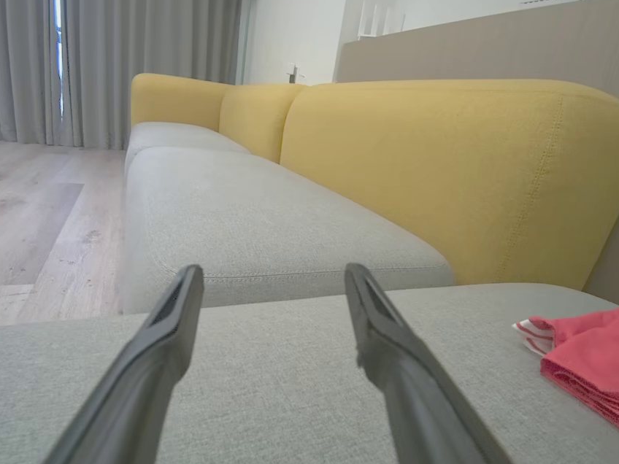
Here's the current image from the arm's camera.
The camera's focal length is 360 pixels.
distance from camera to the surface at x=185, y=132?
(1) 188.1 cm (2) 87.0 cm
(1) 188.1 cm

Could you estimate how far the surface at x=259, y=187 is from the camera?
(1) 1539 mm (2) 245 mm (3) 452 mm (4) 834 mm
(4) 834 mm

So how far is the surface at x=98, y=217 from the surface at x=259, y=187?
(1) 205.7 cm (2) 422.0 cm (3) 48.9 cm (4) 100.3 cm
(4) 100.3 cm

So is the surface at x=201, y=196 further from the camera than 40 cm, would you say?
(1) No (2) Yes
(2) Yes

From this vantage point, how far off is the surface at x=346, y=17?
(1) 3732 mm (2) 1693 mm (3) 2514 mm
(2) 1693 mm

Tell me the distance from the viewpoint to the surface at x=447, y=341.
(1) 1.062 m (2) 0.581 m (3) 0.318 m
(3) 0.318 m

